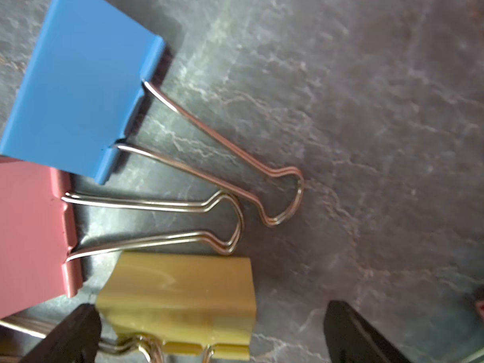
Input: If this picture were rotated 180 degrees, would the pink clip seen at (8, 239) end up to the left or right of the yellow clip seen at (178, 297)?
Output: right
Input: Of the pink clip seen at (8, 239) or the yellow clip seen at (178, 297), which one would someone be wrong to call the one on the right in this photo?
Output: the pink clip
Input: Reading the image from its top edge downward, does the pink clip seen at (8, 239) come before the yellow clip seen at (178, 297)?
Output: yes
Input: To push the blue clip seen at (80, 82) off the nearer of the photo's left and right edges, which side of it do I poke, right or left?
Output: right
